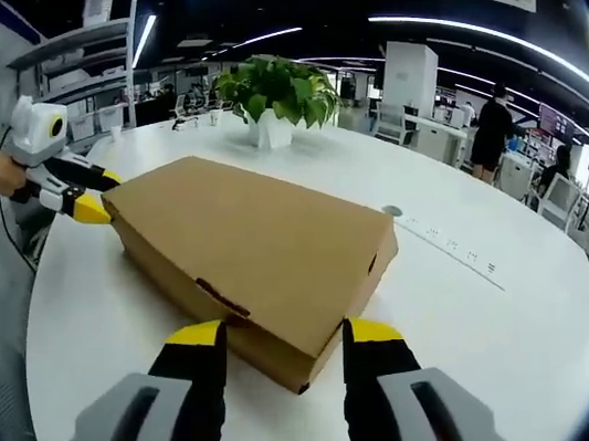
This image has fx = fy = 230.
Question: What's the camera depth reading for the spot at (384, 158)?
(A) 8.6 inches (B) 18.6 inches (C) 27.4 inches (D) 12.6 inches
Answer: C

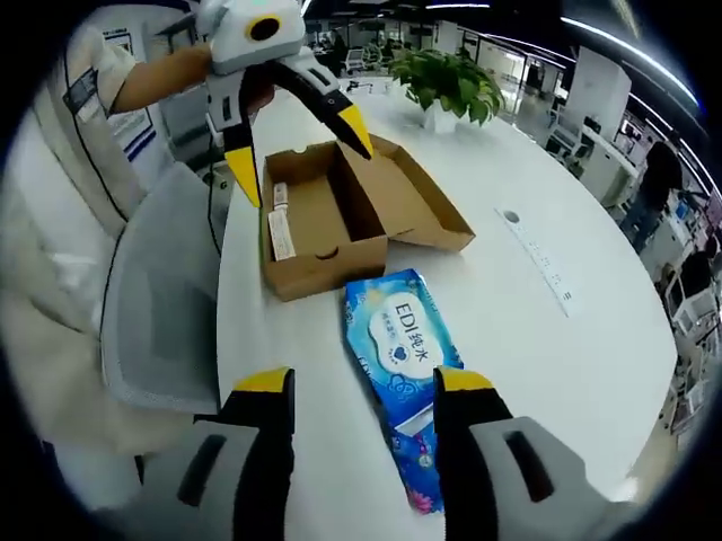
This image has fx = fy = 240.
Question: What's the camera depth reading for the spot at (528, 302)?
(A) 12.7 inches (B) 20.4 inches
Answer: A

